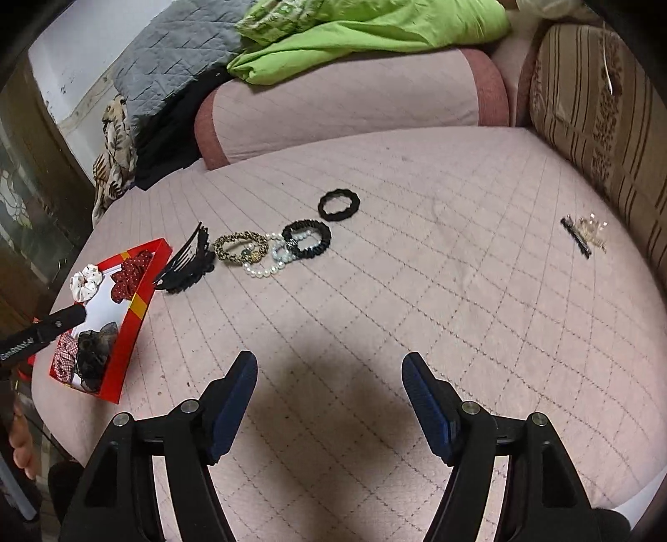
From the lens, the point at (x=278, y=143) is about 52 cm away.
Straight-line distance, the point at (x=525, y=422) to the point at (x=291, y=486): 16 cm.
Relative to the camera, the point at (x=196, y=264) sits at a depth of 29 cm.
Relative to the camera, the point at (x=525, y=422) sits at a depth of 6 cm.
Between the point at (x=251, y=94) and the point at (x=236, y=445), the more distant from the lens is the point at (x=251, y=94).
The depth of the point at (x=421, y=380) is 9 cm.
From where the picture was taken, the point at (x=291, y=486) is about 14 cm away.
